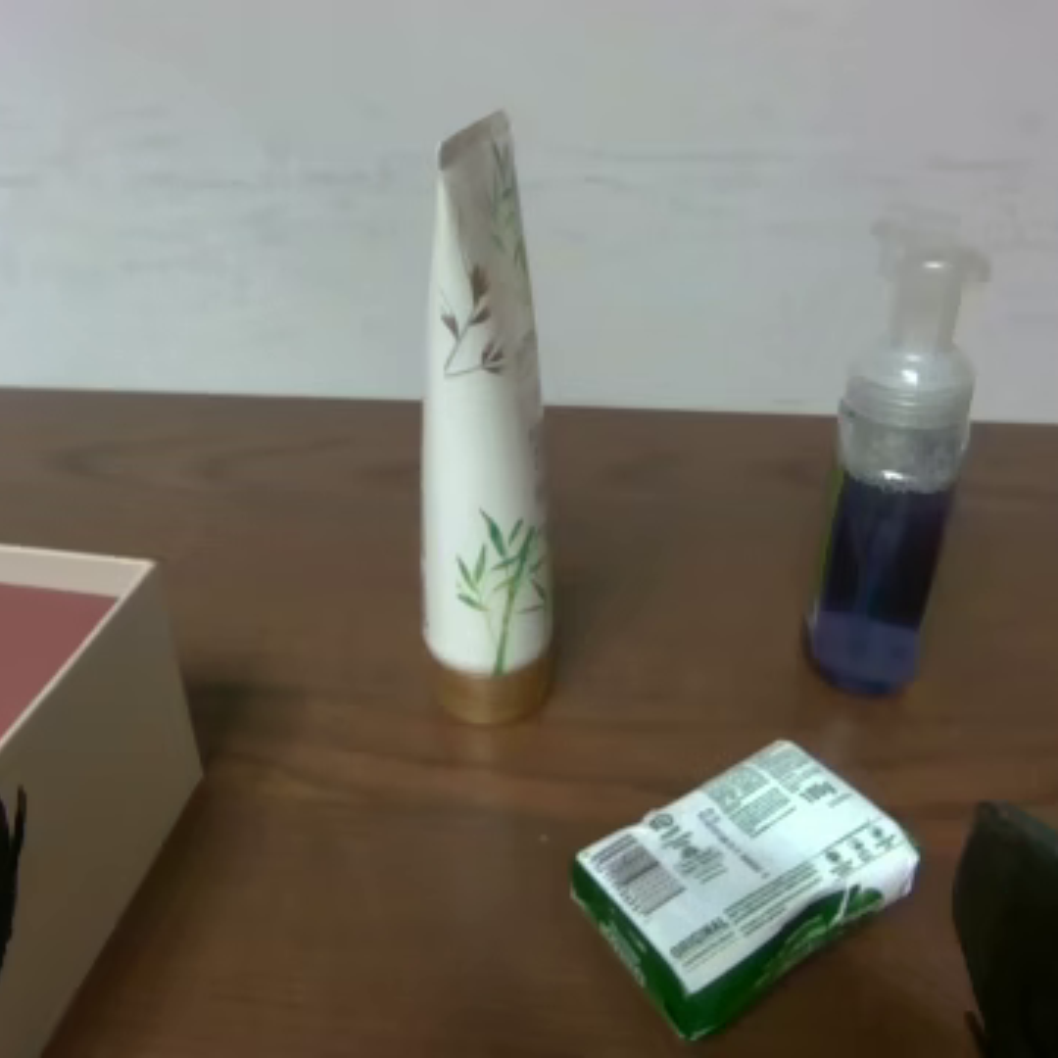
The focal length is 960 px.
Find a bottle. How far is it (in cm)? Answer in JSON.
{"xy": [912, 380], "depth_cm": 32.8}
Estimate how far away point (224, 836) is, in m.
0.319
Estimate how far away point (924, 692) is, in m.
0.374
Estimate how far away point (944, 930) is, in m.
0.282
